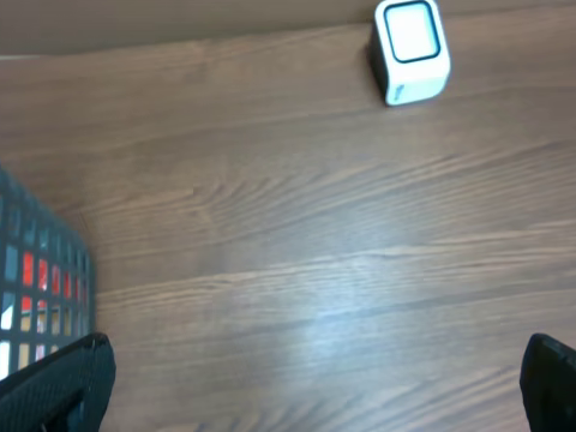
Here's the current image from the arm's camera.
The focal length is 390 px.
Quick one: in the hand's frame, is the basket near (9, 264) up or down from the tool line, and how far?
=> down by 8.7 centimetres
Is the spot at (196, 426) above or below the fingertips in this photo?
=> below
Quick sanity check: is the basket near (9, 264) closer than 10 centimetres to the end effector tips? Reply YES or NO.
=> NO
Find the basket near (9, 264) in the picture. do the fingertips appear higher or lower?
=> lower
